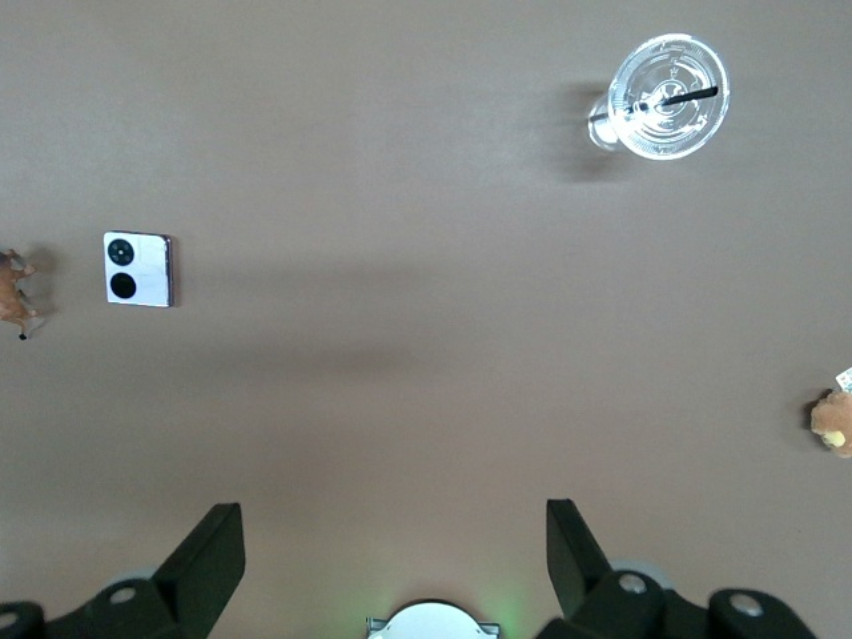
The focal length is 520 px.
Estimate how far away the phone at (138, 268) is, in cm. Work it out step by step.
Physical span: about 8.4 cm
Endpoints: (138, 233), (138, 304)
Span in pixels = 304 - 233 = 71 px
Depth = focal length * physical span / span in pixels = 520 * 8.4 / 71 = 61.5 cm
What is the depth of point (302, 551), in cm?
70.3
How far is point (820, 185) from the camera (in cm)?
56.4
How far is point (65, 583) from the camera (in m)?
0.73
